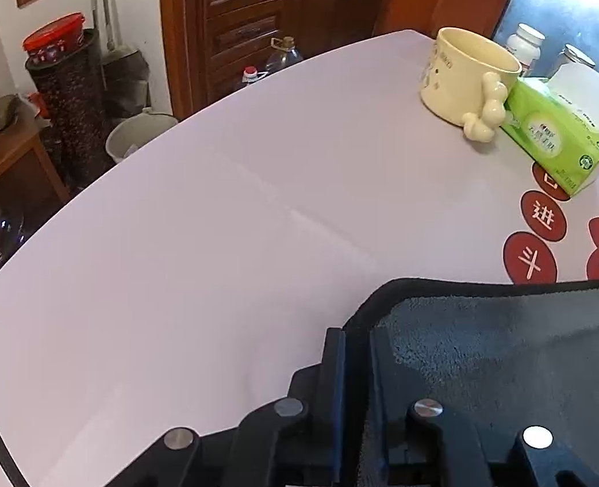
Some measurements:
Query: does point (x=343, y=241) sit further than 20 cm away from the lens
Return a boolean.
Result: true
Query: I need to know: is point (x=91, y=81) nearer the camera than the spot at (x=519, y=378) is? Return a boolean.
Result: false
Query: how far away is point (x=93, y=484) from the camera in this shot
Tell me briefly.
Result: 13.6 cm from the camera.
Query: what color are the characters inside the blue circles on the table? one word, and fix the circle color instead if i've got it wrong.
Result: red
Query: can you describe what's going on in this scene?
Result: a dark gripper is reaching over a big pale table with a curved edge, with a dark grey mat in front of it. a few everyday items sit toward the far right, near some red circles with white characters. behind the table there's brown wooden furniture and some containers on the floor.
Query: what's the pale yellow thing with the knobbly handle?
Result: it's a mug.
